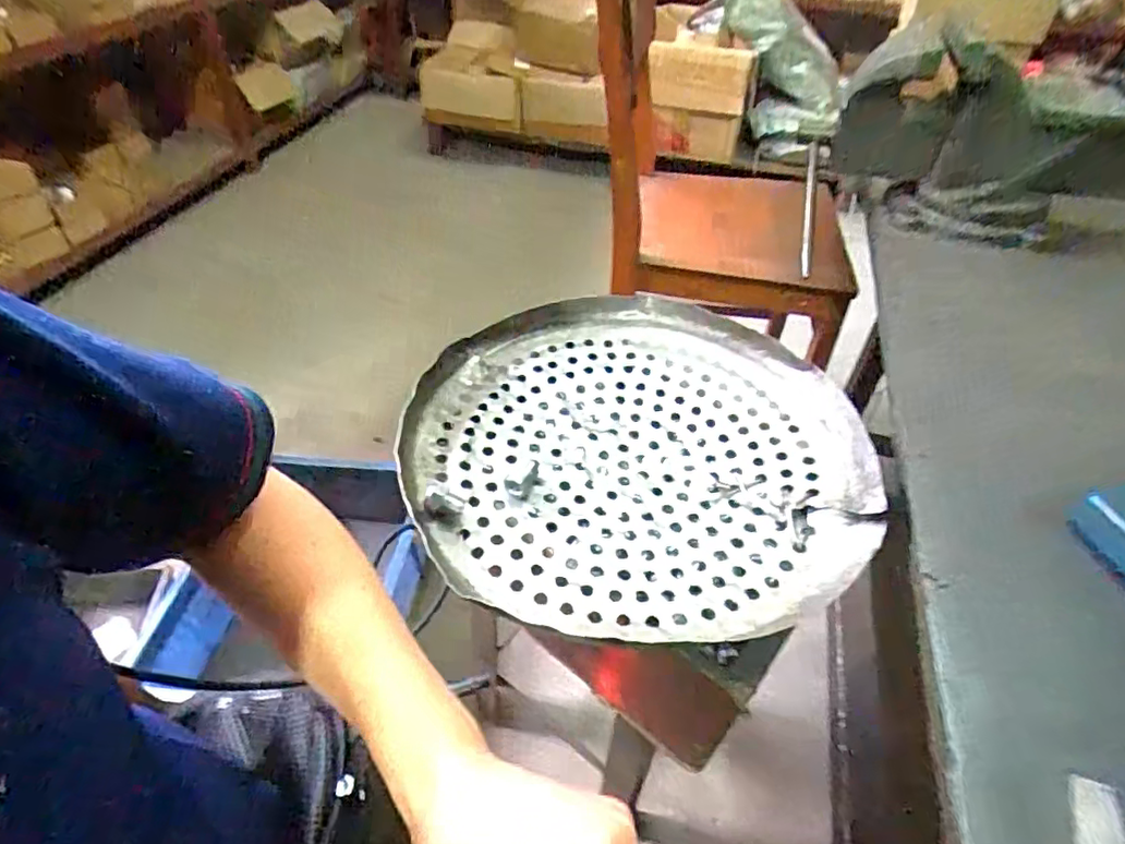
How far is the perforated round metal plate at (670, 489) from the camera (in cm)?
56.6
